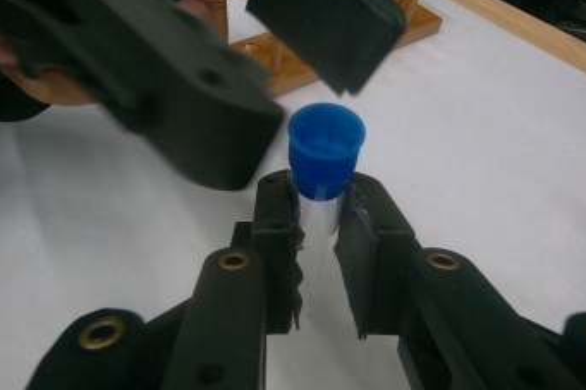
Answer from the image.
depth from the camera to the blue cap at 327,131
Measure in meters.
about 0.070 m
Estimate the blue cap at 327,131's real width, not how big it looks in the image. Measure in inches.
about 0.5 in
